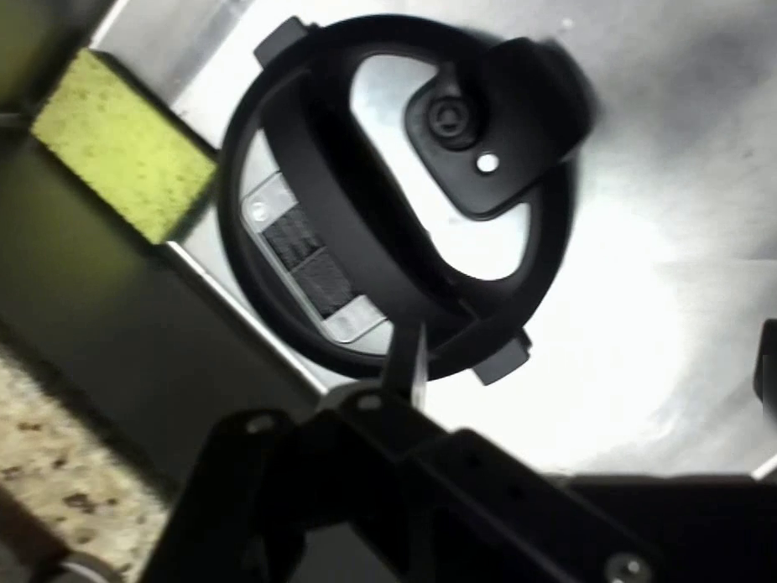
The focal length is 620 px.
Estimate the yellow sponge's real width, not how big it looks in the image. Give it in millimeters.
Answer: Just about 72 millimetres.
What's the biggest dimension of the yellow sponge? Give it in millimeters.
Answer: Best guess, 117 millimetres.
